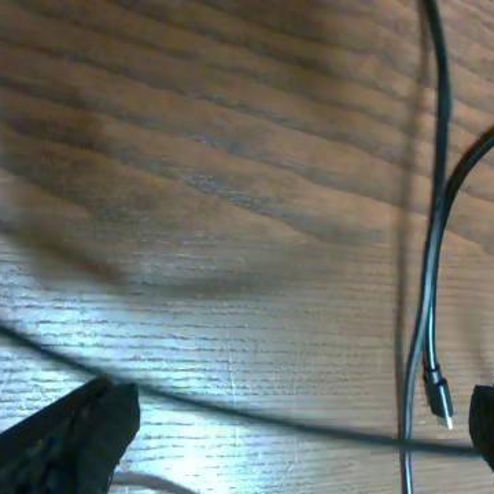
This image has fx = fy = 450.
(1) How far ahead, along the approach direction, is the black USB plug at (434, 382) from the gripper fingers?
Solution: Roughly 8.6 centimetres.
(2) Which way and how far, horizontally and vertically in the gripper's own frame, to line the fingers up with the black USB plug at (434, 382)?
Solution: 5.9 centimetres right; 7.3 centimetres down.
